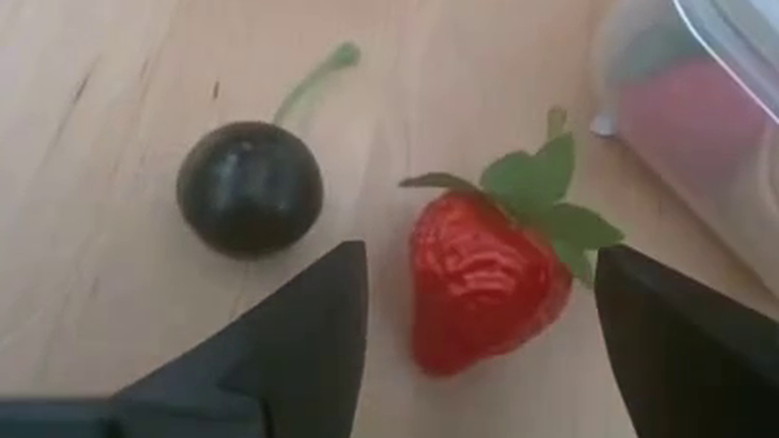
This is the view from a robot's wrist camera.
In the frame, is the red strawberry at 481,273 to the right or to the left of the dark cherry?

right

in the photo, does the dark cherry have to go down or up to get to the red strawberry at 481,273?

down

